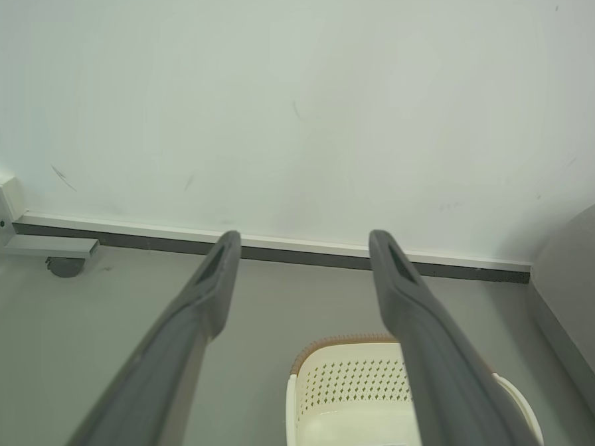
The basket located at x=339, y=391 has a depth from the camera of 50.1 centimeters.
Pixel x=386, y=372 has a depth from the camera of 49.8 centimeters.
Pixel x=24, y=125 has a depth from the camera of 58.9 centimeters.
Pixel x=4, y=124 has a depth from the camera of 58.6 centimeters.
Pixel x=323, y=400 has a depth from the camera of 49.6 centimeters.
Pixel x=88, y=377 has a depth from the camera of 49.3 centimeters.
